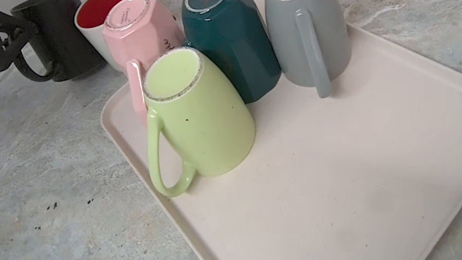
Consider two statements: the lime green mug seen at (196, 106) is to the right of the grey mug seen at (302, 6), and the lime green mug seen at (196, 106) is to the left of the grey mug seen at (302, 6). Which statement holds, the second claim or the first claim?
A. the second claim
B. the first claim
A

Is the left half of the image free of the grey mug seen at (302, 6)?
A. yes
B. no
A

